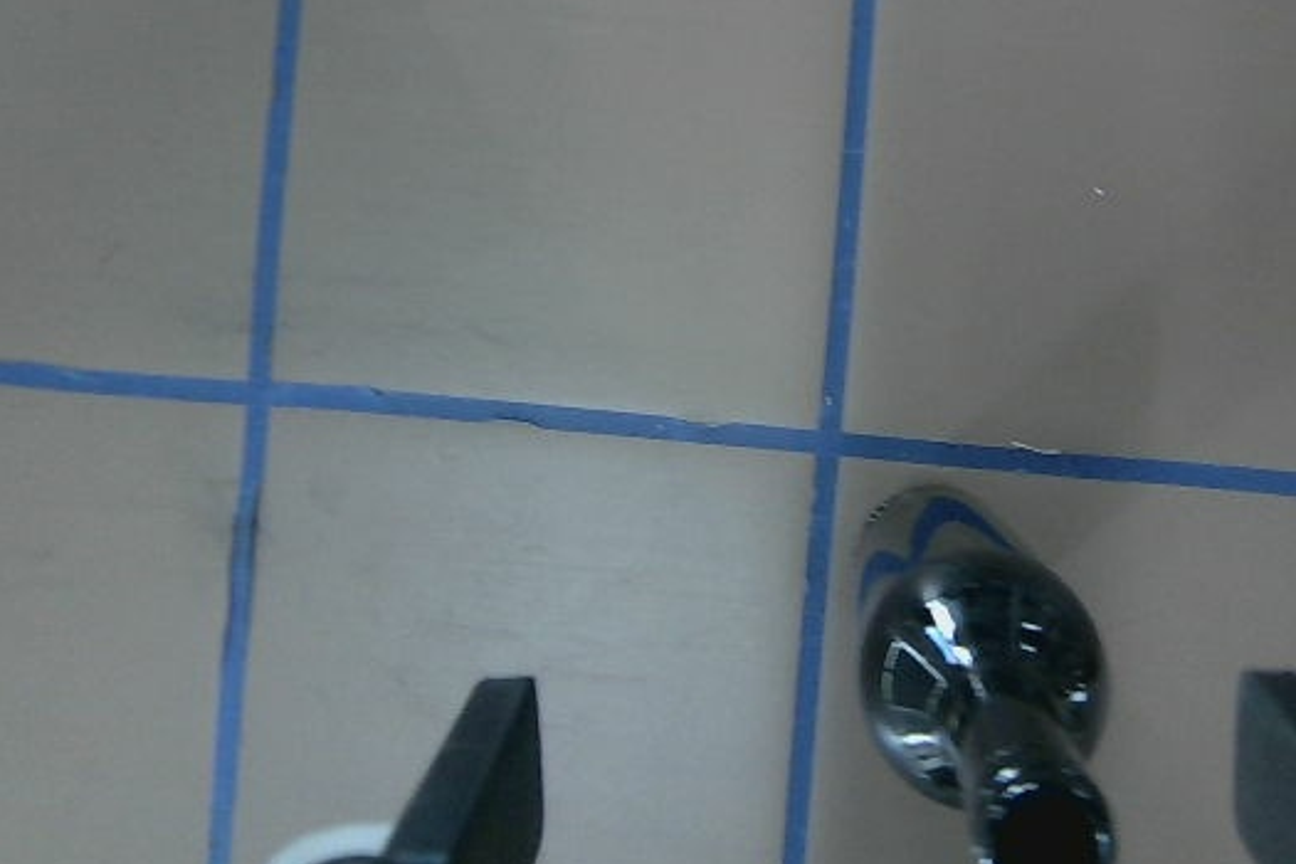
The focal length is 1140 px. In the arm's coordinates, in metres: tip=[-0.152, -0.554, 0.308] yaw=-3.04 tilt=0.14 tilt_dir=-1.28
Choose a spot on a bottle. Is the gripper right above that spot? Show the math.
Bottle: at (983, 670)
Spot straight below the gripper: (842, 449)
Offset right in the picture ≈ 0.034 m
Offset up in the picture ≈ -0.041 m
Picture right, in the arm's axes = (cos(yaw), sin(yaw)) = (cos(-3.04), sin(-3.04)) = (-0.995, -0.101)
Picture up, in the arm's axes = (-sin(yaw), cos(yaw)) = (0.101, -0.995)
Move = offset right × picture right + offset up × picture up = 0.034 × (-0.995, -0.101) + (-0.041) × (0.101, -0.995) = (-0.038, 0.037) m
Target = tip + move = (-0.152, -0.554) + (-0.038, 0.037) = (-0.190, -0.517) m
Distance to move = √((-0.038)² + 0.037²) = 0.053 m
Lined up (within 0.02 m)? 0.053 ≥ 0.02, so no
